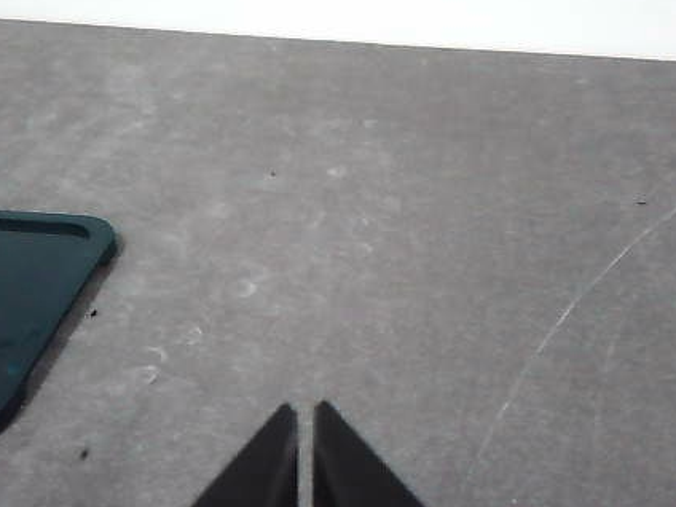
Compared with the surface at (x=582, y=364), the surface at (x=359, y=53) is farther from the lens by 34 cm.
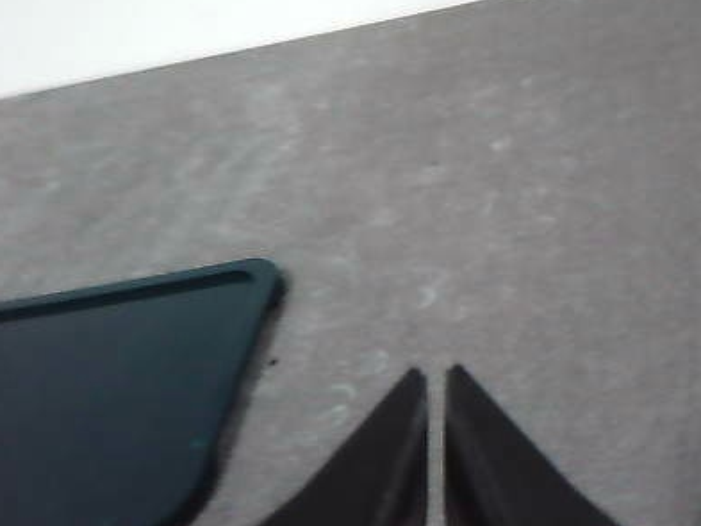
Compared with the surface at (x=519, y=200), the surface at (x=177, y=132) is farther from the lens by 21 cm.
